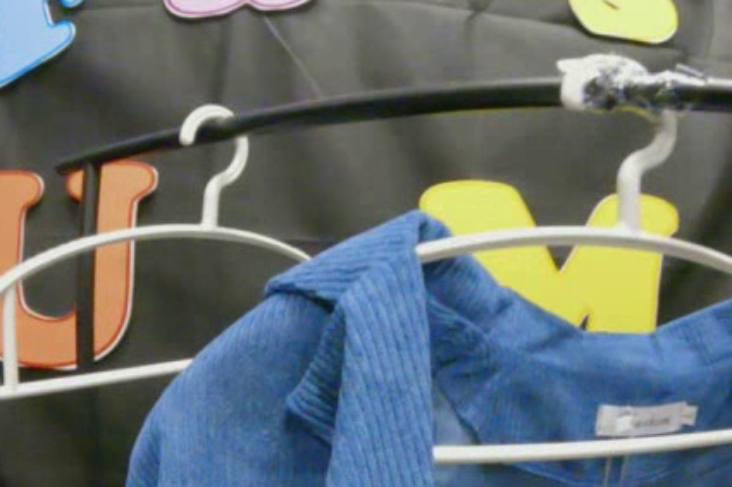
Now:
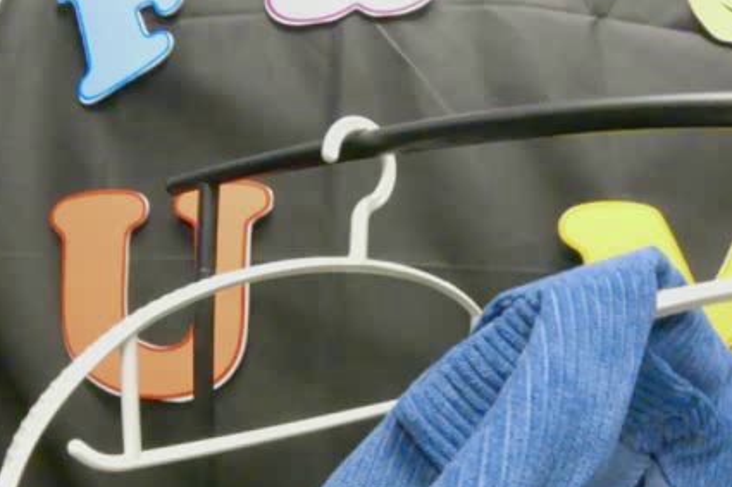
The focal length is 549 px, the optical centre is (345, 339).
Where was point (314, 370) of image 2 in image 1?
[194, 341]
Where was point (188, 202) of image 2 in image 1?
[76, 181]
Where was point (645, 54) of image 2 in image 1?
[516, 46]
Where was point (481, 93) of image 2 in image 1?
[354, 82]
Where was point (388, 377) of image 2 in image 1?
hidden
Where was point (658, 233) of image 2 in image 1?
[513, 208]
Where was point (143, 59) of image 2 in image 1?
[46, 47]
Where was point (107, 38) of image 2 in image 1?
[15, 27]
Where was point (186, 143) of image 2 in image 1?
[80, 128]
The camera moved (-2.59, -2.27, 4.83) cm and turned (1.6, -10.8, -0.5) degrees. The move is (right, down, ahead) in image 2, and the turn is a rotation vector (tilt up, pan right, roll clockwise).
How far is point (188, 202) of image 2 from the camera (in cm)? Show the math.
Same point in image 1: (76, 181)
Lens distortion: too large to triangulate
Depth by eye ≈ 58.6 cm
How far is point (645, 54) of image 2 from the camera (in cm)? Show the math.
Same point in image 1: (516, 46)
Lens distortion: too large to triangulate
Depth by eye ≈ 50.3 cm
